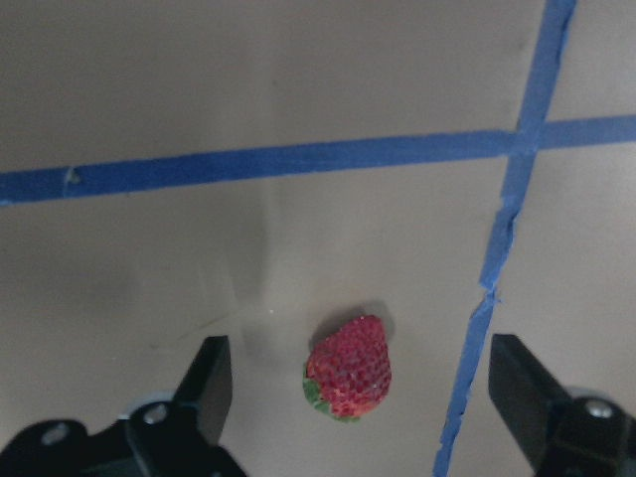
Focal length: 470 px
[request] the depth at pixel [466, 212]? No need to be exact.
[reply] About 16 cm.
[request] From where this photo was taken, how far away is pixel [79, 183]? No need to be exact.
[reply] About 13 cm.
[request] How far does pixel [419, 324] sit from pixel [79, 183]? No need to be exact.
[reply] About 13 cm.
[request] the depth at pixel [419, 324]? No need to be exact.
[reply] About 19 cm.
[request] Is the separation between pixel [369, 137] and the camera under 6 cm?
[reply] No.
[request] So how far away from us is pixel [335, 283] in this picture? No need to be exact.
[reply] About 17 cm.
